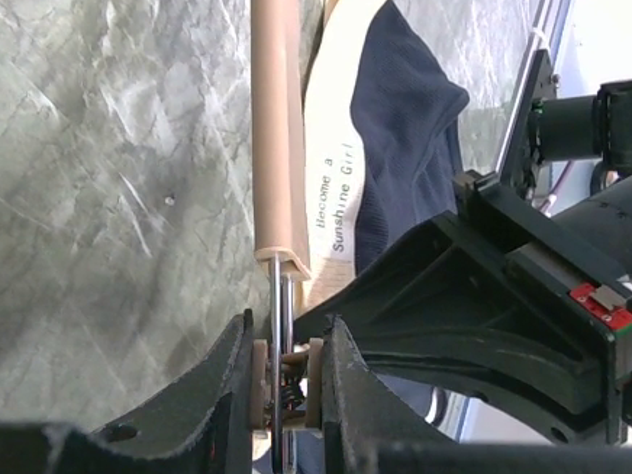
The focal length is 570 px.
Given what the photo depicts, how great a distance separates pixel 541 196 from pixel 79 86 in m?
0.538

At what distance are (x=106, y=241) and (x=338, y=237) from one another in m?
0.132

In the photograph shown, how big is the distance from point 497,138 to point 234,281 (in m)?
0.361

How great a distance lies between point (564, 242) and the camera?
0.193 meters

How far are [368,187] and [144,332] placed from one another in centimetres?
15.9

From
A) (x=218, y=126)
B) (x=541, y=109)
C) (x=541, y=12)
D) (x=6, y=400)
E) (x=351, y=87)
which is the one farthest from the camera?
(x=541, y=12)

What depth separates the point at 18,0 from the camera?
0.169 metres

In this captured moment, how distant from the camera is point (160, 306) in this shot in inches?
8.26

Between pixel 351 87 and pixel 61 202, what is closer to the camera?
pixel 61 202

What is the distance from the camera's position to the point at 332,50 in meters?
0.293

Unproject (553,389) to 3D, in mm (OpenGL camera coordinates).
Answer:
(76, -49, -179)

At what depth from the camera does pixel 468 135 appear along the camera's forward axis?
46.2 cm

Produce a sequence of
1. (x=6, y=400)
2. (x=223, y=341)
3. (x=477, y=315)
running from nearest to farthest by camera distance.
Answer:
(x=223, y=341) < (x=6, y=400) < (x=477, y=315)

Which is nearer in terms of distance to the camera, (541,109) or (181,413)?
(181,413)

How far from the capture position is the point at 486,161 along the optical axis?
0.496 m

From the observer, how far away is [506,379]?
20.2cm

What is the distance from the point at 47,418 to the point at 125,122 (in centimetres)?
10.1

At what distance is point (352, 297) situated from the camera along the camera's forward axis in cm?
24.0

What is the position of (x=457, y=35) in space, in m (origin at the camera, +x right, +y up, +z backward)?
(0.108, 0.154, -0.440)

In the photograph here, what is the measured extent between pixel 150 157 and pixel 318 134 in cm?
9.7

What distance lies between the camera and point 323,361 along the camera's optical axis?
11.7cm

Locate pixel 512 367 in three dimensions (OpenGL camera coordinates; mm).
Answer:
(67, -44, -190)

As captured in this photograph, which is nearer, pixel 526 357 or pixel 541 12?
pixel 526 357
